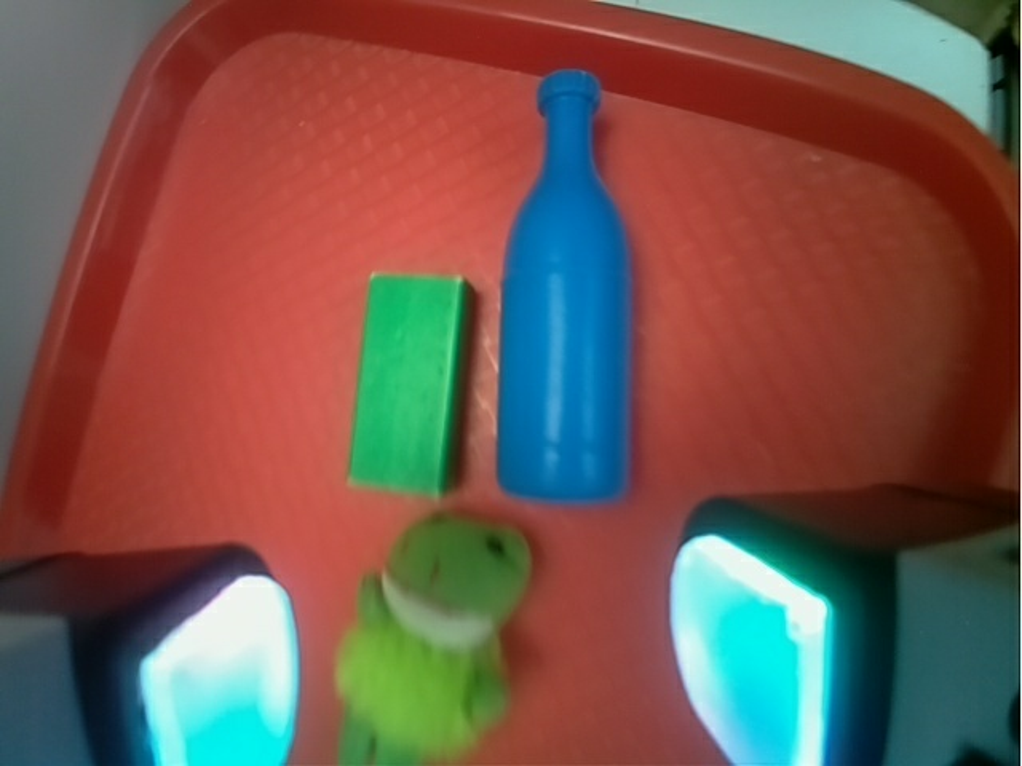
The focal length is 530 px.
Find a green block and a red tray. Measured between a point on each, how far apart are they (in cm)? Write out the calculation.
Green block: pixel (411, 382), depth ≈ 13.8 cm
Red tray: pixel (831, 319), depth ≈ 13.2 cm
Gap in the image plane ≈ 11.0 cm
Depth gap = 13.8 − 13.2 = 0.6 cm
Distance = √(gap in the image plane² + depth gap²) = √(11.0² + 0.6²) = 11.0 cm
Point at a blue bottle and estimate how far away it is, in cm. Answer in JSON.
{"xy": [562, 319], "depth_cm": 12.3}
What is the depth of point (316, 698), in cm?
15.3
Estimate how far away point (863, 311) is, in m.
0.131
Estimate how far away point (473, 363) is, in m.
0.149
